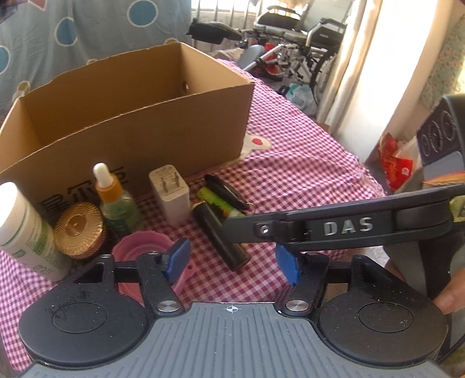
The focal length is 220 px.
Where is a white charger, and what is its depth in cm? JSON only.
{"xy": [171, 195], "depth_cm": 18.6}
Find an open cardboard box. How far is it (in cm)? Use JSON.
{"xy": [139, 131], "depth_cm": 17.2}
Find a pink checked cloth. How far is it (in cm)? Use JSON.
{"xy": [291, 180], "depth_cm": 27.6}
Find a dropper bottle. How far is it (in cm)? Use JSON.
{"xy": [113, 201], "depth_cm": 15.5}
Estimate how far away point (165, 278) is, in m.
0.079
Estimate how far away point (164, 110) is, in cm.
17.1
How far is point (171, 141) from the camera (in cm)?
20.3
